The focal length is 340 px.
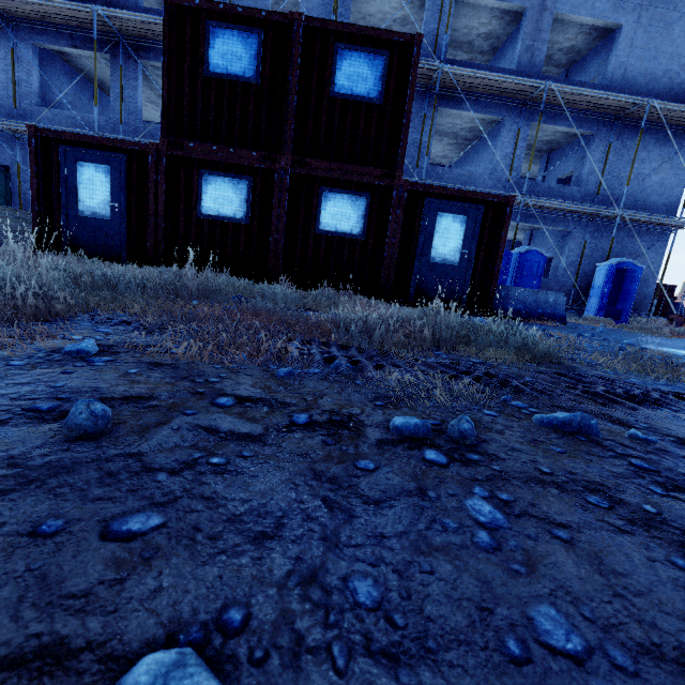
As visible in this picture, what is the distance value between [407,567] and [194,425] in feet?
2.55

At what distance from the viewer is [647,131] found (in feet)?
48.0

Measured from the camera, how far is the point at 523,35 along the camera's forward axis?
13.7m

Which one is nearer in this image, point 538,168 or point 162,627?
point 162,627

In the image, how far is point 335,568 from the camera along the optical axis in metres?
0.64

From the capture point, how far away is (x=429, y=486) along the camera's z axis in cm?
95

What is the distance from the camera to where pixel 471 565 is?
691mm

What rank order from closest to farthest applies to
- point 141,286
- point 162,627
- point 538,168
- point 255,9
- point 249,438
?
point 162,627 < point 249,438 < point 141,286 < point 255,9 < point 538,168

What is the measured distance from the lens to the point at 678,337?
871 cm

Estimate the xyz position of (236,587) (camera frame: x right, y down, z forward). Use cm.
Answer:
(-18, 42, 58)

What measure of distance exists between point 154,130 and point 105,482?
17368 millimetres

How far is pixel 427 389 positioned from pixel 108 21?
17.0 m

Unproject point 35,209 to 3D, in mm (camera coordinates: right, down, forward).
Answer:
(-6211, -2699, 6938)

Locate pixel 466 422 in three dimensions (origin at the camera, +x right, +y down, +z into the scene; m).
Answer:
(0.45, 0.29, 1.25)

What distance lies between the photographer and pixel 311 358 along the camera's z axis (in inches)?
80.4

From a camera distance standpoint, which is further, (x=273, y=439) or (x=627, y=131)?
(x=627, y=131)

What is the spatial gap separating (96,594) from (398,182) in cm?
769

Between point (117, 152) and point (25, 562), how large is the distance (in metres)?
8.56

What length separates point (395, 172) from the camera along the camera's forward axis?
7.10 metres

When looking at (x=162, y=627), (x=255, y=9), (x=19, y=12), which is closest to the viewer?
(x=162, y=627)

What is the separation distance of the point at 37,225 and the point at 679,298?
138 feet

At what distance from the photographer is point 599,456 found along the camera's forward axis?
127 cm

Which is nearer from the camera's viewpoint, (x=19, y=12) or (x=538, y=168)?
(x=19, y=12)
